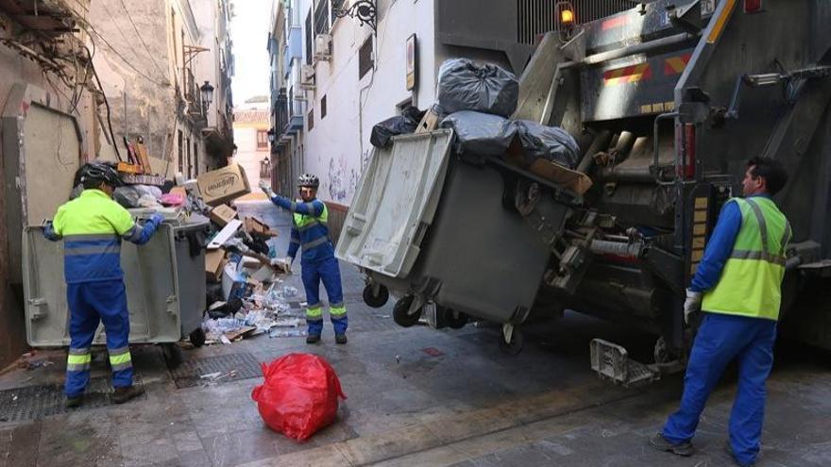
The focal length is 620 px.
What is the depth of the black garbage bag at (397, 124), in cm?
410.2
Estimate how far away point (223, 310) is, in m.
6.344
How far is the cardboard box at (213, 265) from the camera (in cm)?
680.3
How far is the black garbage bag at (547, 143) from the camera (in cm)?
348.4
